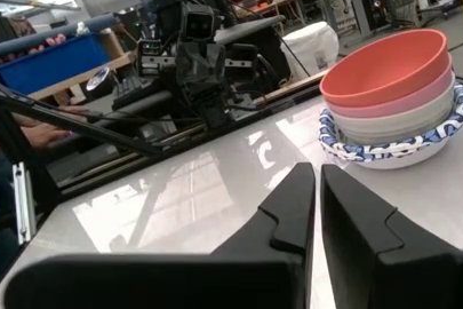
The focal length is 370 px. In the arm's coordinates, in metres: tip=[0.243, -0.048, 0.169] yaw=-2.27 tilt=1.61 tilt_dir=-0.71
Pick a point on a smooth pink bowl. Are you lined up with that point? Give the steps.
Smooth pink bowl: pixel (426, 95)
Going straight down, the gripper lands: below the image
Offset right in the image ≈ 0.118 m
Offset up in the image ≈ 0.277 m
Image right, in the arm's axes = (cos(yaw), sin(yaw)) = (cos(-2.27), sin(-2.27)) = (-0.644, -0.765)
Image up, in the arm's axes = (-sin(yaw), cos(yaw)) = (0.765, -0.644)
Move = offset right * image right + offset up * image up = 0.118 * (-0.644, -0.765) + 0.277 * (0.765, -0.644) = (0.136, -0.269) m
Goal = tip + move = (0.243, -0.048) + (0.136, -0.269) = (0.379, -0.317) m
Distance to move = sqrt(0.136^2 + (-0.269)^2) = 0.301 m
Lined up (within 0.02 m)? 0.301 >= 0.02, so no
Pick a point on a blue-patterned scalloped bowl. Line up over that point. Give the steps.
Blue-patterned scalloped bowl: pixel (358, 153)
Going straight down, the gripper lands: below the image
Offset right in the image ≈ 0.032 m
Offset up in the image ≈ 0.287 m
Image right, in the arm's axes = (cos(yaw), sin(yaw)) = (cos(-2.27), sin(-2.27)) = (-0.644, -0.765)
Image up, in the arm's axes = (-sin(yaw), cos(yaw)) = (0.765, -0.644)
Move = offset right * image right + offset up * image up = 0.032 * (-0.644, -0.765) + 0.287 * (0.765, -0.644) = (0.199, -0.209) m
Goal = tip + move = (0.243, -0.048) + (0.199, -0.209) = (0.442, -0.257) m
Distance to move = sqrt(0.199^2 + (-0.209)^2) = 0.289 m
Lined up already (within 0.02 m)? 0.289 >= 0.02, so no
